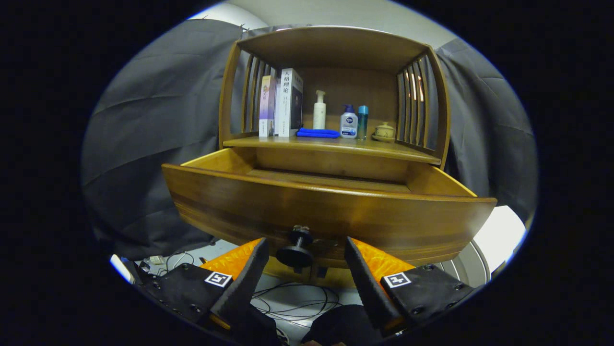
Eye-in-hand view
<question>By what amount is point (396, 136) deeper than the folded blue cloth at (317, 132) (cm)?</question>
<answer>7.6</answer>
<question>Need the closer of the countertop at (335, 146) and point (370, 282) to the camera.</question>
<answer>point (370, 282)</answer>
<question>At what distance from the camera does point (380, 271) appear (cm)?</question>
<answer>7.9</answer>
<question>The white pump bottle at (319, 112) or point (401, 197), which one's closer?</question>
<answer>point (401, 197)</answer>
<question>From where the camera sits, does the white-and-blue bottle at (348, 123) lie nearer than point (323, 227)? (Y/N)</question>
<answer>N</answer>
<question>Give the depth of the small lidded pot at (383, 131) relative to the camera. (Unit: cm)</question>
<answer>49.5</answer>
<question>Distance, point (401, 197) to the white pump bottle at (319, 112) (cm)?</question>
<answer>48.8</answer>
